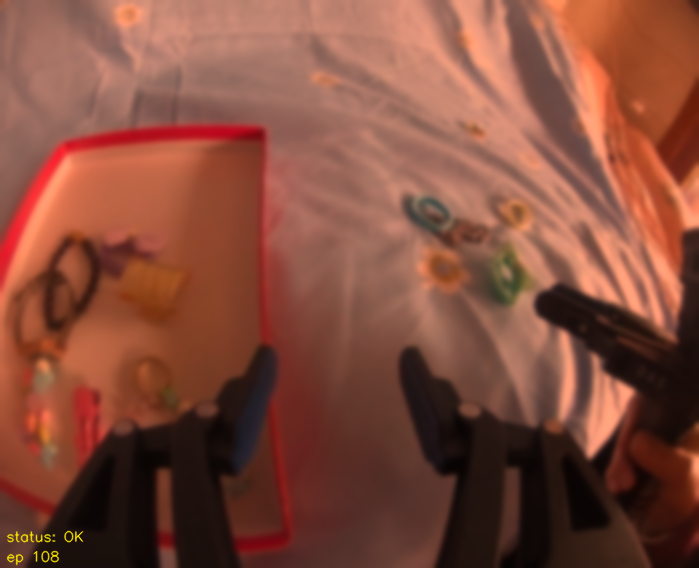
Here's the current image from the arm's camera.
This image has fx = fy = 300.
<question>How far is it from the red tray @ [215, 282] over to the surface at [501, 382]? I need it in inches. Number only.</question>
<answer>7</answer>
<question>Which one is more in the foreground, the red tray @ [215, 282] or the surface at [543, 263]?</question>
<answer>red tray @ [215, 282]</answer>
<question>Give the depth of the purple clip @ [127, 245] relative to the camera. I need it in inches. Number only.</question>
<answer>6</answer>
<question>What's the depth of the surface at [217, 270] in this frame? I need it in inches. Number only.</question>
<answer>7</answer>
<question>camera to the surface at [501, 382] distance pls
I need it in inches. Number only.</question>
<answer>6</answer>
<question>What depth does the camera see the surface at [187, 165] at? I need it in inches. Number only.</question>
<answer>8</answer>
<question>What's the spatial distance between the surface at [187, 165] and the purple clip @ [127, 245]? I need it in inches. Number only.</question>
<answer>4</answer>
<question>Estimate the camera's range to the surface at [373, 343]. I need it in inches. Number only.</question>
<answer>7</answer>
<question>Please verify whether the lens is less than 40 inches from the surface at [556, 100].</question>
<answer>Yes</answer>
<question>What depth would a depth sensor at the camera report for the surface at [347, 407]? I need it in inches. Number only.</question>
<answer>6</answer>
